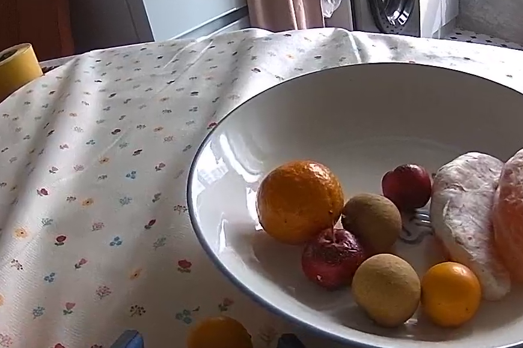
Operator: Which is closer: the bowl at (371, 118), the red fruit at (334, 253)?
Robot: The red fruit
Operator: Which is closer: the yellow tape roll at (0, 74), the small orange at (301, 197)?
Robot: The small orange
Operator: Tell me the width of the small orange at (301, 197) in the real world. I need it in inches.
Robot: About 1.5 inches
